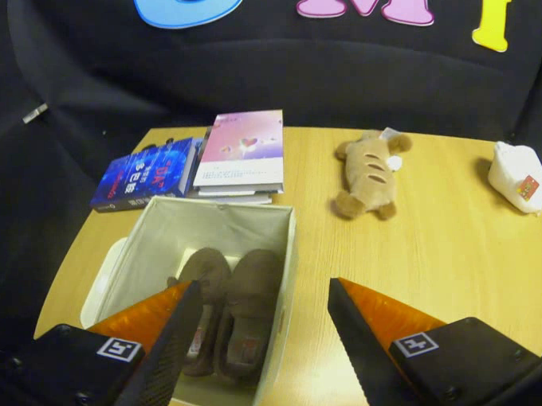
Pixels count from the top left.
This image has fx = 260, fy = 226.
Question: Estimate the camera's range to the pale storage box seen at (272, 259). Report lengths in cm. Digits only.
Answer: 35.9

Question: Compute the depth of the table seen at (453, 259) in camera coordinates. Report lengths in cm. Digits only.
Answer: 38.6

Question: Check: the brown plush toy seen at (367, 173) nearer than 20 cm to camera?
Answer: no

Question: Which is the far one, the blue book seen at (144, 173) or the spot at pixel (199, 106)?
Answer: spot at pixel (199, 106)

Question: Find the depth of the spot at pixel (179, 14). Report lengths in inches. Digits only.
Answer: 18.0

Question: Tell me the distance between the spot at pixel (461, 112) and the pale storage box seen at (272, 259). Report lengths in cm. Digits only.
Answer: 79.0

